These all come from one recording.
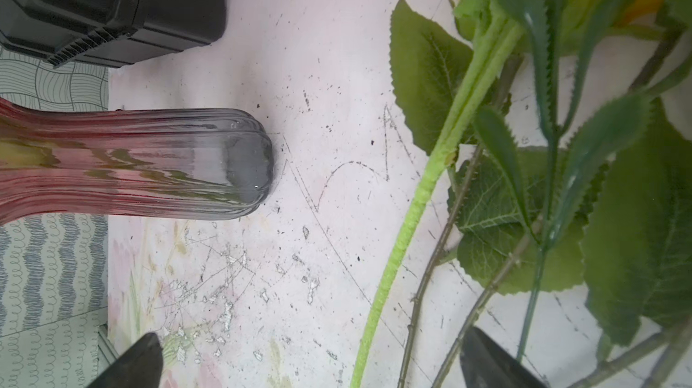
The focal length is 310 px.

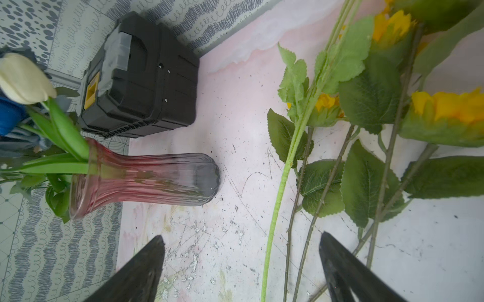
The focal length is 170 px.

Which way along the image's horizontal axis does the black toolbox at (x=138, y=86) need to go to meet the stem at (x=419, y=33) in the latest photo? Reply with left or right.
right

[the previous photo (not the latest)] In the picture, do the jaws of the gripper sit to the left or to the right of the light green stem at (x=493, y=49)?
left

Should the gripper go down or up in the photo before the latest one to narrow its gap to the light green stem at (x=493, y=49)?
up

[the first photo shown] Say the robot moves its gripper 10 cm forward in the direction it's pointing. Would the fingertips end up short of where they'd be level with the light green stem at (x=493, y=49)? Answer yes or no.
No.

